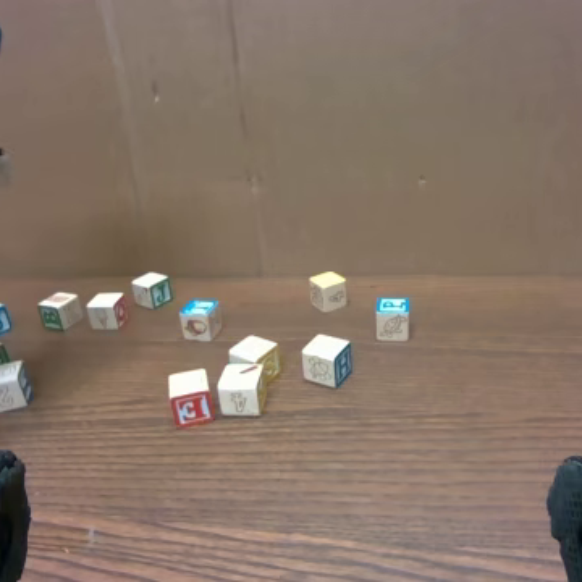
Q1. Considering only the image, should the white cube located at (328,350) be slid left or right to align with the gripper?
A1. Left

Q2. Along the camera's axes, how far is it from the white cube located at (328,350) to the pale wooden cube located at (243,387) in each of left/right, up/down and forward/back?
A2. Left 6.6 centimeters, down 2.4 centimeters, back 3.7 centimeters

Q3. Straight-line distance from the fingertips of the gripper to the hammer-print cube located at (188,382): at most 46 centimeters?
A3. Yes

